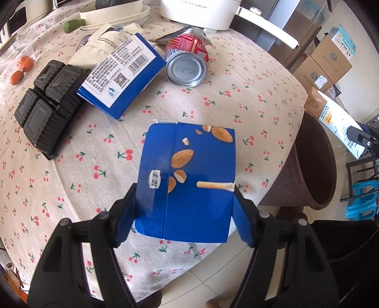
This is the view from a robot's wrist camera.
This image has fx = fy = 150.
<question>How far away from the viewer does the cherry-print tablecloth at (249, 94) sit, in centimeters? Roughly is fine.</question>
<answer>20</answer>
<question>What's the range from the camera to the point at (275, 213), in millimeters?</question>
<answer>468</answer>
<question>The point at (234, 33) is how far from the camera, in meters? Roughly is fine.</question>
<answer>0.33</answer>
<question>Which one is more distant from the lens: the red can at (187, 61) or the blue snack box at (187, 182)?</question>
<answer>red can</answer>
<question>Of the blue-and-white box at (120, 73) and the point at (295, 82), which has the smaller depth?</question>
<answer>blue-and-white box at (120, 73)</answer>
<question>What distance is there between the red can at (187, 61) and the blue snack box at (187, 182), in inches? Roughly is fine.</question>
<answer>5</answer>
